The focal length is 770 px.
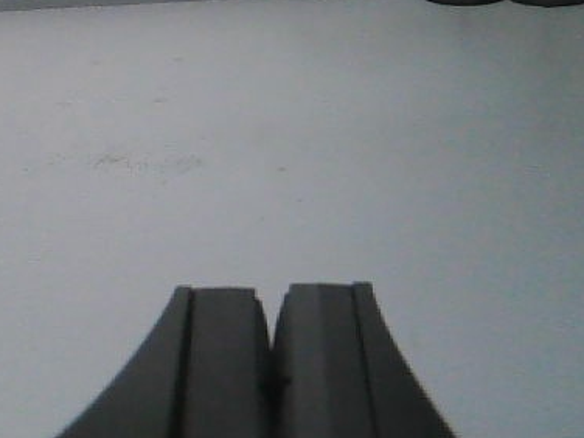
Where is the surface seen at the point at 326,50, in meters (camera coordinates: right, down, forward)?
(0.144, -0.686, 3.065)

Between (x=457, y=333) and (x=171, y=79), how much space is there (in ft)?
5.610

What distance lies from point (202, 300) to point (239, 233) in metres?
1.723

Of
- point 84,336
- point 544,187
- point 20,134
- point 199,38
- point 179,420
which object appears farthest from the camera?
point 199,38

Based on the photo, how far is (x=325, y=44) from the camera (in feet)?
10.336

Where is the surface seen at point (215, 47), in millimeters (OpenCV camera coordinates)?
(-324, -726, 3176)

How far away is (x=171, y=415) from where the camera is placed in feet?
0.364

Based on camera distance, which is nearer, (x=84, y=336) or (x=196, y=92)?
(x=84, y=336)

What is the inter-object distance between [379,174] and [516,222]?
408mm

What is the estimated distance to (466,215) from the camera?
6.210ft

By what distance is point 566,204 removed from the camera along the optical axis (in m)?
1.917

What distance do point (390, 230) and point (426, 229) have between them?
85mm

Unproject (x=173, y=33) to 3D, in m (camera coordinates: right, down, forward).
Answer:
(-0.538, -0.841, 3.394)

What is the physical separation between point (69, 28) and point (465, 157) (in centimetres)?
218.0

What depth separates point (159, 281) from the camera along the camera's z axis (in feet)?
5.570

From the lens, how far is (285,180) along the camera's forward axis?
209.1cm

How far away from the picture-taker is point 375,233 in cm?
183.8

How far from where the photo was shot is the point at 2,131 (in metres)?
2.497

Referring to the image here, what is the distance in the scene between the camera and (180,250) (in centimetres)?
181.1

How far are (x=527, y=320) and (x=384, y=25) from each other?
208.2cm

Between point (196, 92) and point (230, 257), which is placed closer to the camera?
point (230, 257)

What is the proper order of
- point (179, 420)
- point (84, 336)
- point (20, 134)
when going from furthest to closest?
point (20, 134) → point (84, 336) → point (179, 420)

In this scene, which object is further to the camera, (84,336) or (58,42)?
(58,42)
